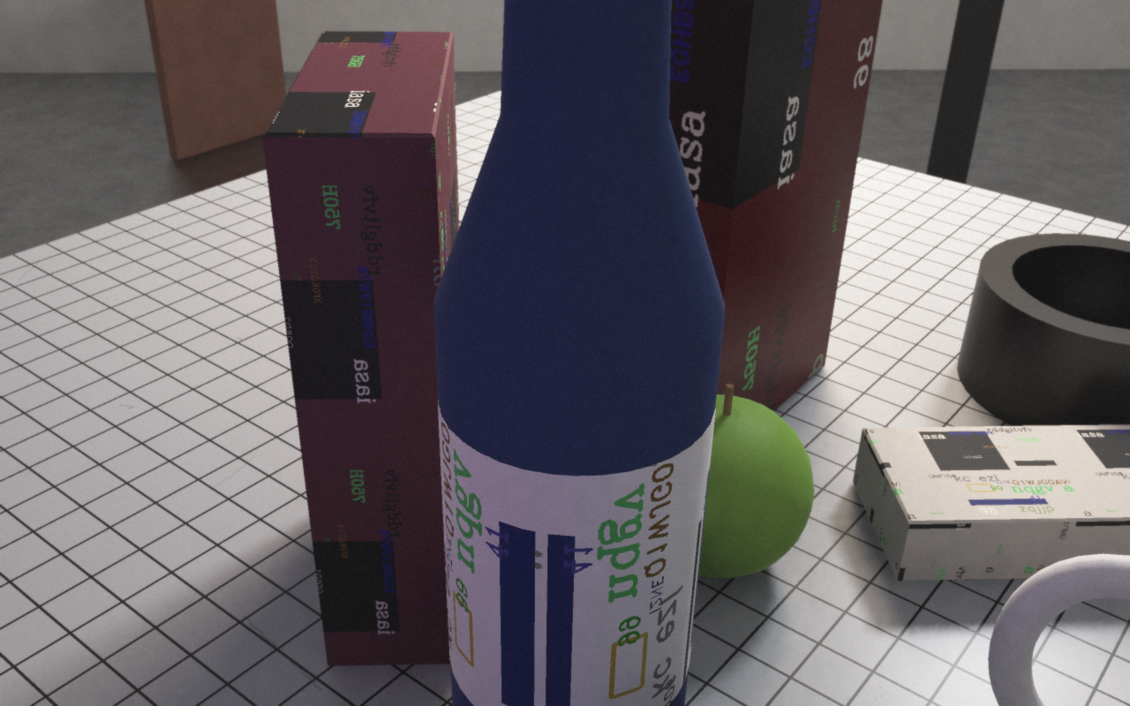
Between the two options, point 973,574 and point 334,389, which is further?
point 973,574

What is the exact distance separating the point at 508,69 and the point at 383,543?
0.150 m

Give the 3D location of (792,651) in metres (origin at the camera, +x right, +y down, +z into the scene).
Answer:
(0.068, 0.090, 0.334)

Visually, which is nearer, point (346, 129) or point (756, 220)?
point (346, 129)

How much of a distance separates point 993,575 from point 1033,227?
1.024 feet

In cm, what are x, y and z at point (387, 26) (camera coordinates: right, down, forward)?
(-53.8, -98.6, 336.8)

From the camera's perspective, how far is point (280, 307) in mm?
517

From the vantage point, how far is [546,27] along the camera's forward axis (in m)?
0.189

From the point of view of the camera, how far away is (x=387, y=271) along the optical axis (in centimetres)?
26.1

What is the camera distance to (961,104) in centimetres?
245.6

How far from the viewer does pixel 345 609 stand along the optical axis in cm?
31.4

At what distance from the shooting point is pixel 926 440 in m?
0.388

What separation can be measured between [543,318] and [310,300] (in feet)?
0.273

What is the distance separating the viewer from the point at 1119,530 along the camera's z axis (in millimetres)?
355

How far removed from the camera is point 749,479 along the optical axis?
1.084ft

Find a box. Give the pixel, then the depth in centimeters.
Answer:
[369,327], 26.9 centimeters

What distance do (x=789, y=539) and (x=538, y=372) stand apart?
0.537 ft

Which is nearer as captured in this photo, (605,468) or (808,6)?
(605,468)
